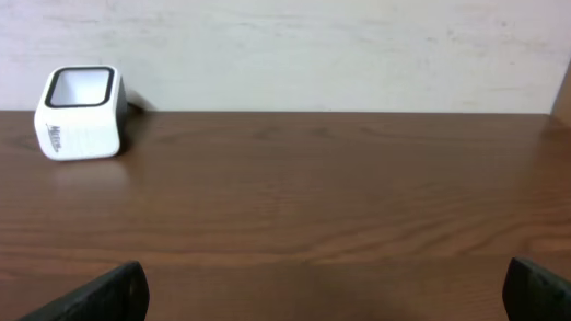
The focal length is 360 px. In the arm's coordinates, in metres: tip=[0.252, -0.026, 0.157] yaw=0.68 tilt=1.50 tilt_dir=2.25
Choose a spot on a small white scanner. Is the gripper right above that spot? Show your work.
Small white scanner: pixel (80, 111)
Where the gripper would land: below the image
Gap right in the image ≈ -0.287 m
Gap up in the image ≈ 0.330 m
Image right, in the arm's axes = (cos(yaw), sin(yaw)) = (cos(0.68), sin(0.68)) = (0.778, 0.629)
Image up, in the arm's axes = (-sin(yaw), cos(yaw)) = (-0.629, 0.778)
Move = gap right · image right + gap up · image up = -0.287 · (0.778, 0.629) + 0.330 · (-0.629, 0.778) = (-0.431, 0.076) m
Goal = tip + move = (0.252, -0.026) + (-0.431, 0.076) = (-0.179, 0.050) m
Length of the move = √((-0.431)² + 0.076²) = 0.438 m
Lined up (within 0.02 m)? 0.438 ≥ 0.02, so no
